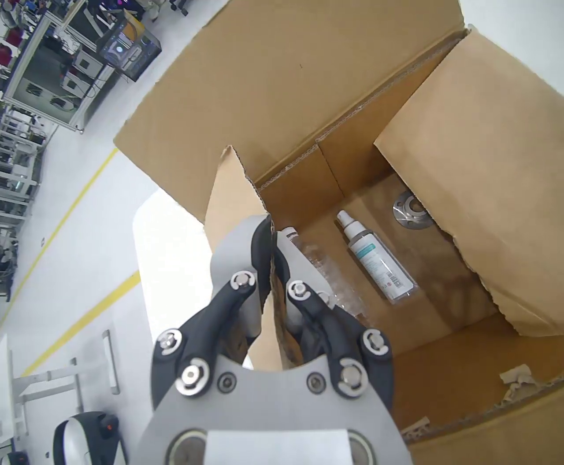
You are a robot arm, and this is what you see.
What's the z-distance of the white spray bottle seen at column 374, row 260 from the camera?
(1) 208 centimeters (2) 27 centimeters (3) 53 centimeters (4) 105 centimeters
2
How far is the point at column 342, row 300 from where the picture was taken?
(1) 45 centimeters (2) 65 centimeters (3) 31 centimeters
3
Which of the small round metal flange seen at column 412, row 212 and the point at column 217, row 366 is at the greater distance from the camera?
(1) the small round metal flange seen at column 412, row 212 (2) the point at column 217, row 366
1
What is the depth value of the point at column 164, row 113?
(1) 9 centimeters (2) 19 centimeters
2
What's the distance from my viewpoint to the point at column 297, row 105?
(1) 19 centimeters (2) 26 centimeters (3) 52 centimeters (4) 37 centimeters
1
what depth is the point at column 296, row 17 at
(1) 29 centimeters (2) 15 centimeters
2
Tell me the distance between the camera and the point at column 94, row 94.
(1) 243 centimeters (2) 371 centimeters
1
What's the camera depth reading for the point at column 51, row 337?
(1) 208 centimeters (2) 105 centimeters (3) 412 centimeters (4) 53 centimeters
1
